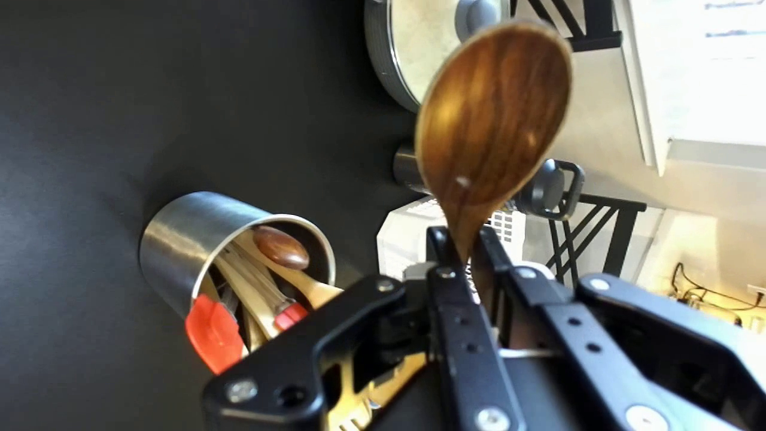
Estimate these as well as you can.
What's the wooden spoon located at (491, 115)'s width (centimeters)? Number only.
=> 6
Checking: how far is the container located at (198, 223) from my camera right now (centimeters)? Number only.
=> 41
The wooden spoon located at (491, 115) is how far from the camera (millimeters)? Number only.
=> 136
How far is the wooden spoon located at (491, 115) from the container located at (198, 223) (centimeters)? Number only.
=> 34
